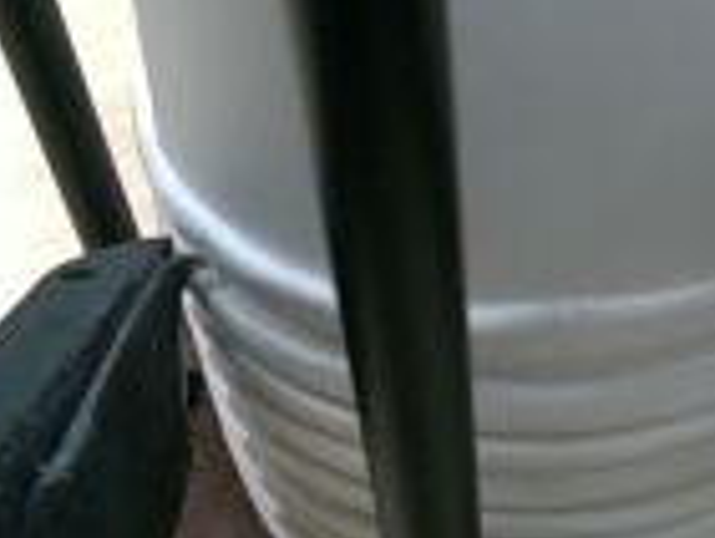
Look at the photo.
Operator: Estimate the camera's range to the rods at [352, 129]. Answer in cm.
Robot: 4
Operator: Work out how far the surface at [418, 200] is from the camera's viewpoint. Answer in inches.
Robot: 2
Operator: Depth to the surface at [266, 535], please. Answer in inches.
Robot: 5
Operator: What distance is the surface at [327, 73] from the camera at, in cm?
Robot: 4
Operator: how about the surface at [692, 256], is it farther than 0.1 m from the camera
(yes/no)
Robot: No.
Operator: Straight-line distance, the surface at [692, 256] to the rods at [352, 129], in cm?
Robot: 3
